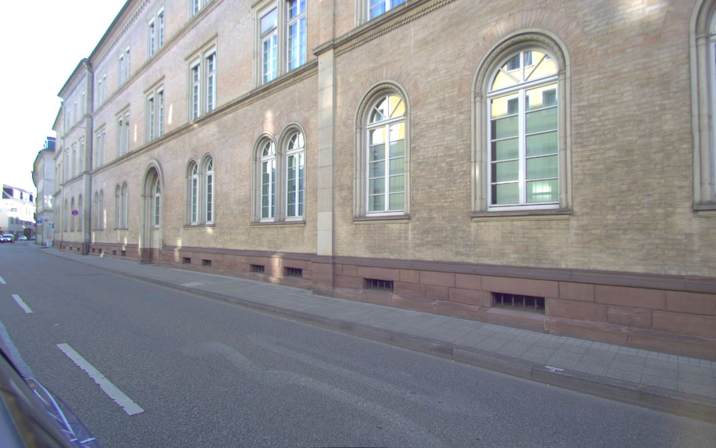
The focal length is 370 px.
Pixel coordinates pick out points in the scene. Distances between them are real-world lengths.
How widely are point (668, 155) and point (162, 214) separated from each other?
18.1 m

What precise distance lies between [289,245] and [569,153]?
7332 millimetres

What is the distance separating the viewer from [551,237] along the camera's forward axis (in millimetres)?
5589

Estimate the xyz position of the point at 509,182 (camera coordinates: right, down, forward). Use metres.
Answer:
(2.68, -0.67, 6.34)

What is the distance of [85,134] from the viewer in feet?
91.6

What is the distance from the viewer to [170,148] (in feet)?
55.7

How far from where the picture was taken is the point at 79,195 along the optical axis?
28.9 metres

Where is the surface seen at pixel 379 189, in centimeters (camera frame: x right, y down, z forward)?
(64, -76, 883)

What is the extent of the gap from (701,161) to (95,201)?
3203 cm

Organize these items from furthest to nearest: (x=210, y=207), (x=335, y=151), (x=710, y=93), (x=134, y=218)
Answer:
(x=134, y=218) → (x=210, y=207) → (x=335, y=151) → (x=710, y=93)

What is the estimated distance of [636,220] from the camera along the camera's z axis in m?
4.90

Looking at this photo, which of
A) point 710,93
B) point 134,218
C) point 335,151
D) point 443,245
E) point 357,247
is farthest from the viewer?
point 134,218

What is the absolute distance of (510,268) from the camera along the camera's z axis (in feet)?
19.6

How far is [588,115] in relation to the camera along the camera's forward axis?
5.32 metres

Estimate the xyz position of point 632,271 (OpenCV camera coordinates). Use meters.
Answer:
(3.65, 0.61, 4.85)

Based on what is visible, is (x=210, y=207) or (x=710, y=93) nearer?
(x=710, y=93)

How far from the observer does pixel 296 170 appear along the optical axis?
10817 millimetres

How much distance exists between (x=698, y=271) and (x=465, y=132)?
12.1 feet

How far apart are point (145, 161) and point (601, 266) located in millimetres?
20455

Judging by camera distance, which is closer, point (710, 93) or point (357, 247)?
point (710, 93)

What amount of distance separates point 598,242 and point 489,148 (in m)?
2.27

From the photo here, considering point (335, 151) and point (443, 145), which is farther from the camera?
point (335, 151)

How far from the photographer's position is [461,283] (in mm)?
6508
